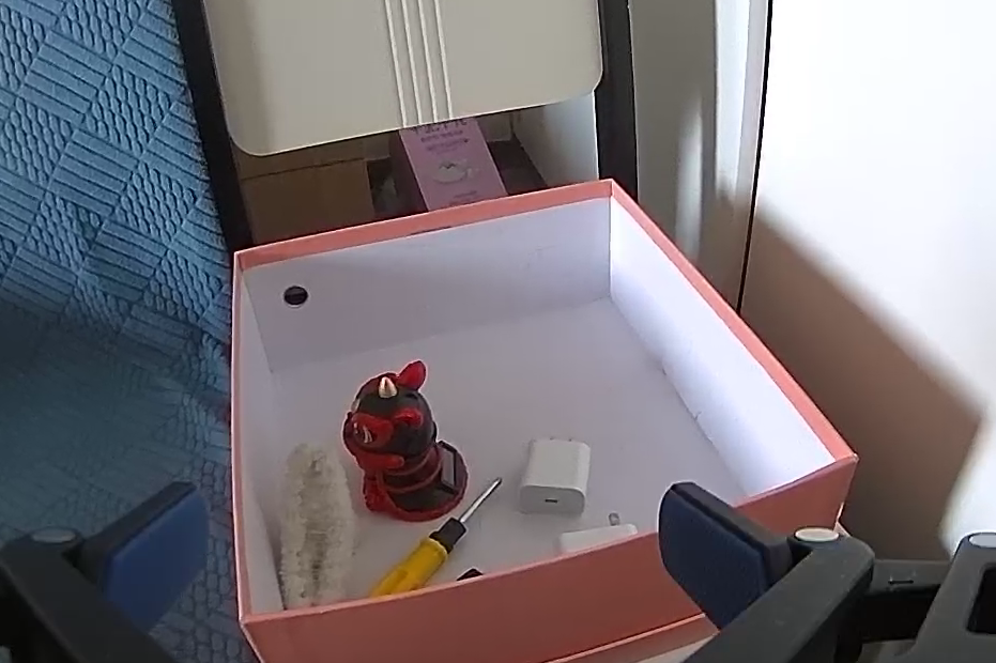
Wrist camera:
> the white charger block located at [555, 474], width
approximately 43 millimetres
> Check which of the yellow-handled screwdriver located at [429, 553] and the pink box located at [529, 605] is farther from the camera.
the yellow-handled screwdriver
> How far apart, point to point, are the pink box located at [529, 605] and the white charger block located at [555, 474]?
approximately 160 millimetres
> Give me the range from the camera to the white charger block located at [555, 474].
approximately 490 millimetres
